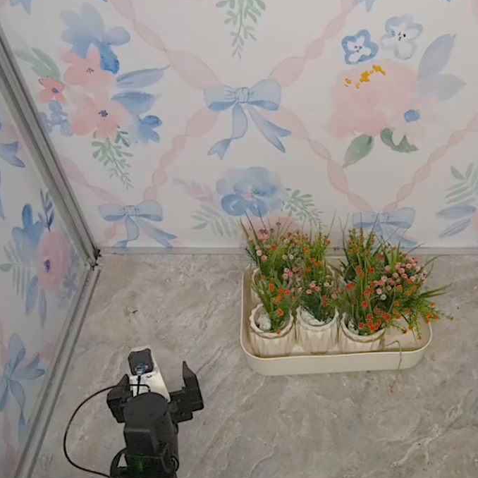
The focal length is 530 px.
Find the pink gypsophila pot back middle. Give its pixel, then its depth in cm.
(319, 315), 103.1 cm
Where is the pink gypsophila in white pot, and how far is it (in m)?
(271, 249), 1.001 m
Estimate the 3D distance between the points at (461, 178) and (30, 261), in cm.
89.2
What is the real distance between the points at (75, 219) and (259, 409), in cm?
61.0
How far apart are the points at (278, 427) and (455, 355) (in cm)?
38.4
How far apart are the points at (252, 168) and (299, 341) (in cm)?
37.6
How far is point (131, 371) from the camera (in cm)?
75.9
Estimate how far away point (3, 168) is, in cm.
93.2
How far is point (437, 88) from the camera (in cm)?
96.7
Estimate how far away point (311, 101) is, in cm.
99.3
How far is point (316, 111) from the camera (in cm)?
100.7
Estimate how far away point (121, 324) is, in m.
1.107
